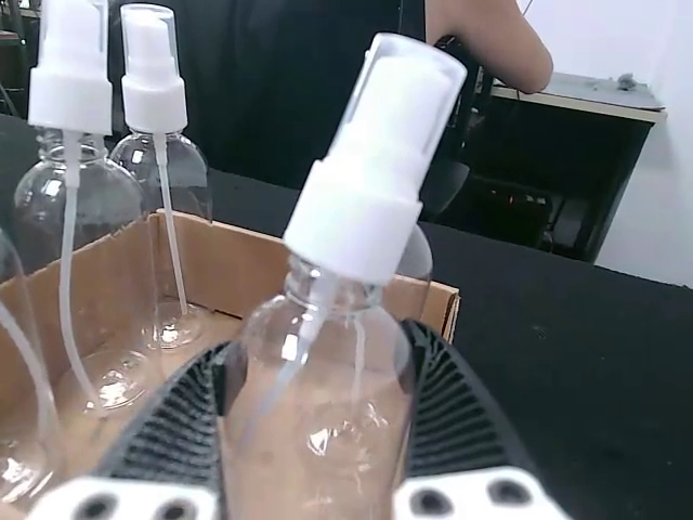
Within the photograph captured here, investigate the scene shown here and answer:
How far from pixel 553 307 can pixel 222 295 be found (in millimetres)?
187

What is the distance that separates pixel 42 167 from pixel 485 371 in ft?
0.654

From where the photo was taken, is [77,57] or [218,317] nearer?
[77,57]

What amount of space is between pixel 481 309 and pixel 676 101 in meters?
1.350

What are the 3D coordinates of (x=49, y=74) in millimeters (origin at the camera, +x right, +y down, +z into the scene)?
(-83, -52, 141)

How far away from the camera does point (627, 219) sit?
1.452m

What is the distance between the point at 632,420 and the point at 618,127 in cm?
141.0

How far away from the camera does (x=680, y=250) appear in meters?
1.361

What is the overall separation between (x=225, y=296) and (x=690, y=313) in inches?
10.37

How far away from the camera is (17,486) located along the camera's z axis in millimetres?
162

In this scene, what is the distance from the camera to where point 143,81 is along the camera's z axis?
17.5 centimetres

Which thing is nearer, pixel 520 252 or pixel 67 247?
pixel 67 247

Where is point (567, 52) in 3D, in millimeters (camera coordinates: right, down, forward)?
(698, -622, 1514)

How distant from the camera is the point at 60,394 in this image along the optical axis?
0.197 m

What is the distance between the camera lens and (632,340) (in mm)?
262

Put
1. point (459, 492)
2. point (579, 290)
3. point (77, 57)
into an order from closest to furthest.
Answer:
point (459, 492) → point (77, 57) → point (579, 290)

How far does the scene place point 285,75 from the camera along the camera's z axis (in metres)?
0.594

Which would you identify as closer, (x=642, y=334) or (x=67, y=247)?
(x=67, y=247)

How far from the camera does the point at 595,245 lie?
1.536 meters

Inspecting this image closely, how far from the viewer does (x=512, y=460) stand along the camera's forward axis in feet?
0.272

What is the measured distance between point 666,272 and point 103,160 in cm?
159.8

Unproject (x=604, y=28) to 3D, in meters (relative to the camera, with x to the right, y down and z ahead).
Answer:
(0.766, -0.656, 1.425)

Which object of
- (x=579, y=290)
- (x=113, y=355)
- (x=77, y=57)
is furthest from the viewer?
(x=579, y=290)
